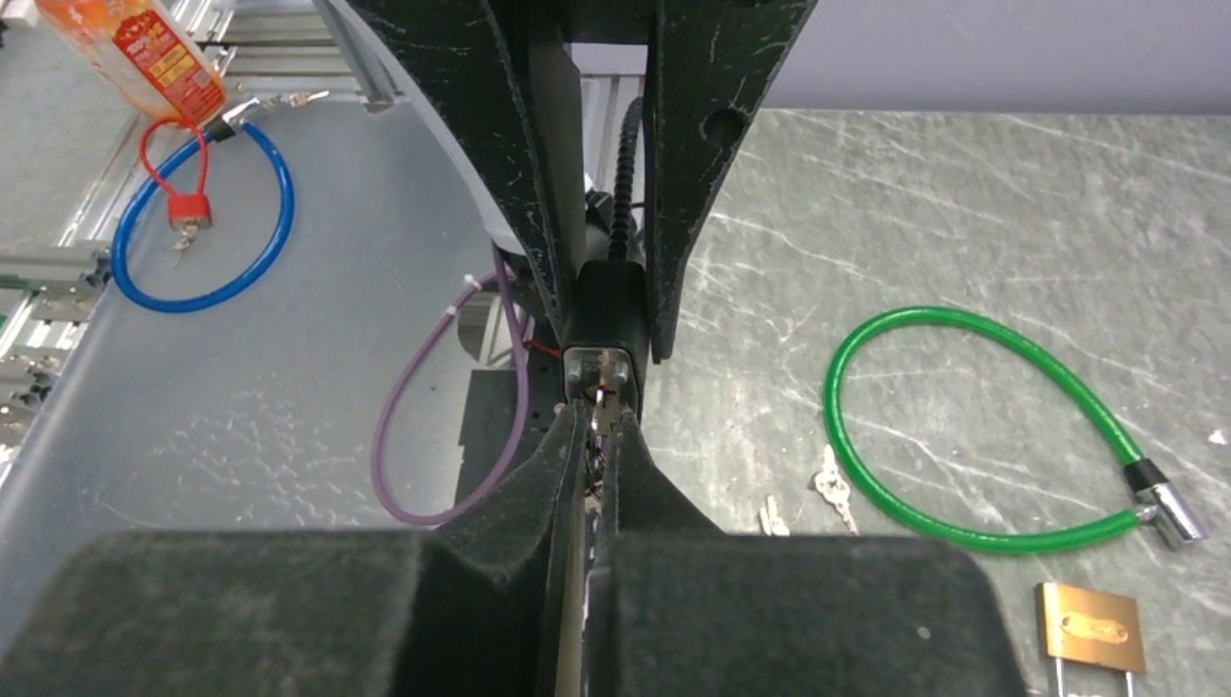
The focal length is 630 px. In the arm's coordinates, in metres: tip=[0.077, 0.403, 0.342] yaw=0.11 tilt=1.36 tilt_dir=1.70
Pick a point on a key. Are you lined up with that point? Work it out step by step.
Key: pixel (835, 490)
Spot straight below the gripper: (657, 594)
Gap right in the image ≈ 0.132 m
Gap up in the image ≈ 0.071 m
Image right, in the arm's axes = (cos(yaw), sin(yaw)) = (cos(0.11), sin(0.11)) = (0.994, 0.110)
Image up, in the arm's axes = (-sin(yaw), cos(yaw)) = (-0.110, 0.994)
Move = gap right × image right + gap up × image up = 0.132 × (0.994, 0.110) + 0.071 × (-0.110, 0.994) = (0.123, 0.085) m
New position = tip + move = (0.077, 0.403) + (0.123, 0.085) = (0.200, 0.488) m
Distance to move = √(0.123² + 0.085²) = 0.150 m
Lined up (within 0.02 m)? 0.150 ≥ 0.02, so no
